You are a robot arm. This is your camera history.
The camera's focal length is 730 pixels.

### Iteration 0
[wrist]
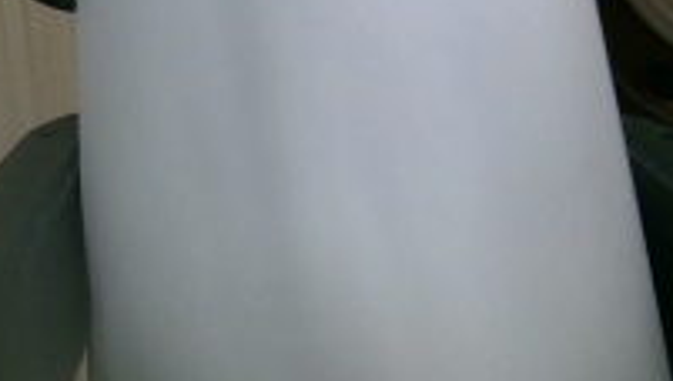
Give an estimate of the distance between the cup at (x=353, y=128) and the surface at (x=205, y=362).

The distance is about 2.0 centimetres.

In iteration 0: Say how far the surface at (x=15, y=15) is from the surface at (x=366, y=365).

I get 12.3 centimetres.

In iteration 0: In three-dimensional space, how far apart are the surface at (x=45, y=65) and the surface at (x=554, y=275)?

The distance is about 11.9 centimetres.


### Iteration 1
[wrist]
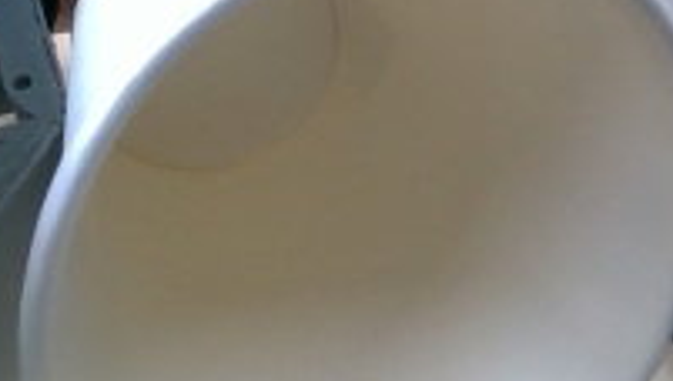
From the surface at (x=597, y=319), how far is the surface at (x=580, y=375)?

Around 0.7 centimetres, point to point.

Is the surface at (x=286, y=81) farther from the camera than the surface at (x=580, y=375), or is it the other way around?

The surface at (x=286, y=81) is further away.

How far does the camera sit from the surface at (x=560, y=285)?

Roughly 9.5 centimetres.

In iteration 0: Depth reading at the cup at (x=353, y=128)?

The cup at (x=353, y=128) sits about 5.2 centimetres away.


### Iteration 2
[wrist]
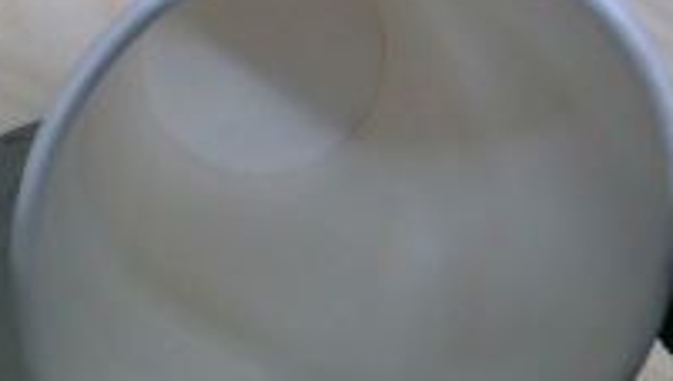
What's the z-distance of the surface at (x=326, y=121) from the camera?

I'd say 14.4 centimetres.

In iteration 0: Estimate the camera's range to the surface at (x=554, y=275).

Depth: 5.7 centimetres.

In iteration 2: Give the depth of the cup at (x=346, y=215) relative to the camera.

Depth: 12.0 centimetres.

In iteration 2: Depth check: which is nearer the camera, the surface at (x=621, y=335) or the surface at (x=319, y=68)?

Going with the surface at (x=621, y=335).

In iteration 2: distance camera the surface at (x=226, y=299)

The surface at (x=226, y=299) sits about 9.7 centimetres away.

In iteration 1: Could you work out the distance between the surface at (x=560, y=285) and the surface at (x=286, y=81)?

roughly 6.1 centimetres

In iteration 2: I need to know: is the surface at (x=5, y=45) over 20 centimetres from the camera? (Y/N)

N

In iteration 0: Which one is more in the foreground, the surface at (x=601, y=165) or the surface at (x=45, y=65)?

I'd say the surface at (x=601, y=165).

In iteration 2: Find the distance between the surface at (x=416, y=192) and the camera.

About 11.4 centimetres.

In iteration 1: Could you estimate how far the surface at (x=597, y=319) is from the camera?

The camera is 9.2 centimetres from the surface at (x=597, y=319).

